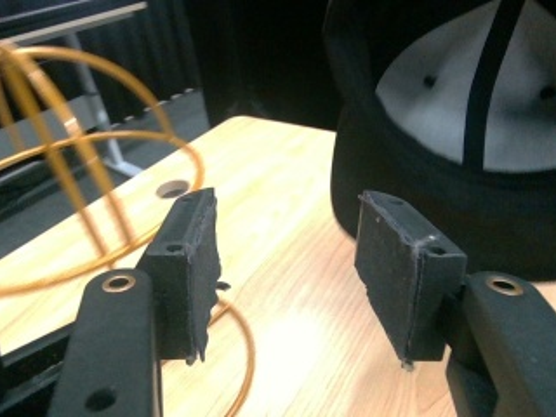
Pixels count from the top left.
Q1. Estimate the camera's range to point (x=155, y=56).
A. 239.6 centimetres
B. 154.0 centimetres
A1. A

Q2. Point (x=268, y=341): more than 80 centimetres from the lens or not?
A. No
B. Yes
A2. A

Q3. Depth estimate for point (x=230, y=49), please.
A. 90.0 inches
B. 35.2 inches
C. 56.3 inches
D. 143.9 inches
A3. C

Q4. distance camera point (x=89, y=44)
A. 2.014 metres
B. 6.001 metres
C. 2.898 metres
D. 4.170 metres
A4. A

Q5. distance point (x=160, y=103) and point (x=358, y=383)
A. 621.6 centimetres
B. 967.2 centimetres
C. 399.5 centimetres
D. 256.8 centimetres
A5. D

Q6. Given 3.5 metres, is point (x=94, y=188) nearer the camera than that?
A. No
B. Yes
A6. B

